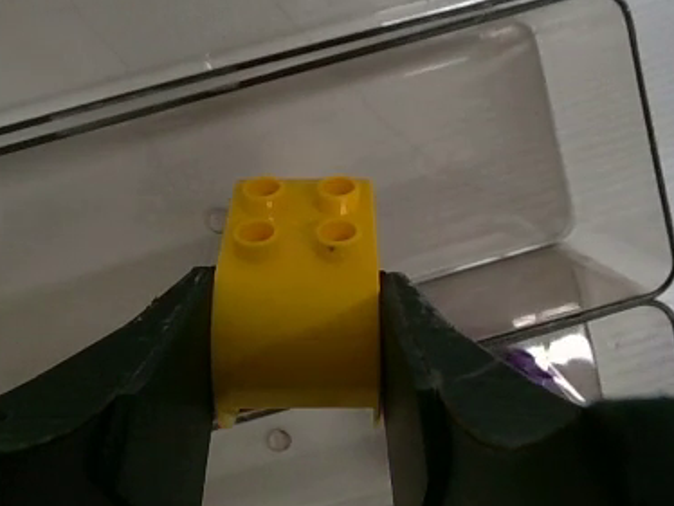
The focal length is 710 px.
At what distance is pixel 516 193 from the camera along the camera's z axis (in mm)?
232

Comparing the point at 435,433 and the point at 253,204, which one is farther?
the point at 253,204

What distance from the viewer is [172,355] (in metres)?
0.101

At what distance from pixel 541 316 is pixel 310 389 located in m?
0.131

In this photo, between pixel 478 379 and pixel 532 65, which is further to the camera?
pixel 532 65

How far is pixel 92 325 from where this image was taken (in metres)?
0.231

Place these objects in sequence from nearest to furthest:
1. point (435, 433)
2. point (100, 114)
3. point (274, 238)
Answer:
point (435, 433), point (274, 238), point (100, 114)

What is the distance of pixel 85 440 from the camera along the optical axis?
6.6 centimetres

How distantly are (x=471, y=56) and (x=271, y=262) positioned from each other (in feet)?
0.385

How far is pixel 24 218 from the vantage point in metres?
0.221

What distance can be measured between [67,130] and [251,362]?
12.3cm

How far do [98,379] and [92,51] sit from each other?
5.96 inches

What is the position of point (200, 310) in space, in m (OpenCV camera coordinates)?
(-0.024, 0.010, 0.124)

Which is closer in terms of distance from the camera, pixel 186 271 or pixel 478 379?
pixel 478 379

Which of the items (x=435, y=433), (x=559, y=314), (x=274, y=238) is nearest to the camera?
(x=435, y=433)

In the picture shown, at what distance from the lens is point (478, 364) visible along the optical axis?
0.306 ft

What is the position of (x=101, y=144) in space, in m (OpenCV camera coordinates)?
(-0.074, -0.034, 0.217)

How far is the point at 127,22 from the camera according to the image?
210mm

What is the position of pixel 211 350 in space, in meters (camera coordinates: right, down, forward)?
(-0.023, 0.018, 0.132)

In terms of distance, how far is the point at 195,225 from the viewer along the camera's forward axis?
226 millimetres

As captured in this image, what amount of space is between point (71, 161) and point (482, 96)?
0.432 ft

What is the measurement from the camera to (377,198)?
228mm

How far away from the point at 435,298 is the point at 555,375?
52mm
